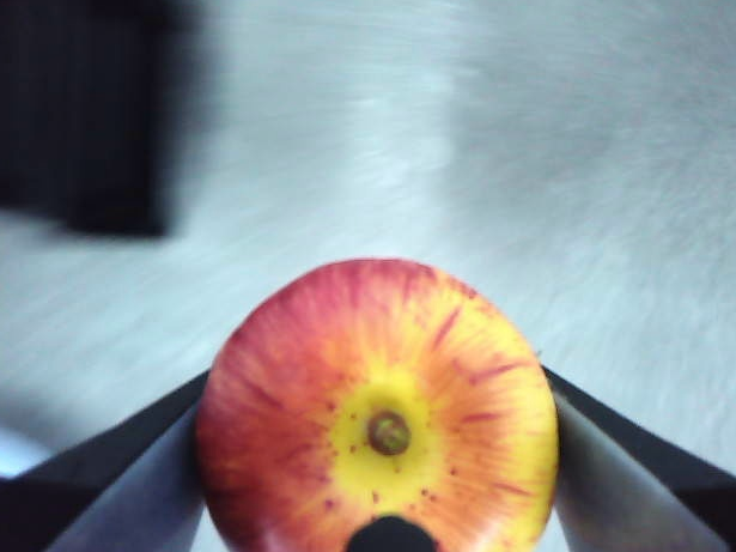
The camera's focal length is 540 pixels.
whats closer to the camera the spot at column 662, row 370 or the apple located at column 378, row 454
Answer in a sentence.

Comparing the spot at column 662, row 370 and the apple located at column 378, row 454, the smaller distance from the camera belongs to the apple located at column 378, row 454.

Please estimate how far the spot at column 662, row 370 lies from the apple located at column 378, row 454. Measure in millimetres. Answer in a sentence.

The distance from the spot at column 662, row 370 to the apple located at column 378, row 454 is 203 mm.

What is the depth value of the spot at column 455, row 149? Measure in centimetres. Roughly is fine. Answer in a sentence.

The distance between the lens and the spot at column 455, row 149 is 25 cm.

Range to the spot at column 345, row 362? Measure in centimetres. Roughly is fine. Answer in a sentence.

Relative to the camera, the spot at column 345, row 362 sits at a depth of 9 cm.

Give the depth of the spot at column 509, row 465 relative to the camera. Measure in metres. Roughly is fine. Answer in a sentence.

From where the picture was taken, the spot at column 509, row 465 is about 0.09 m away.

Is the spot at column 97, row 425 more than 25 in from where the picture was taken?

no

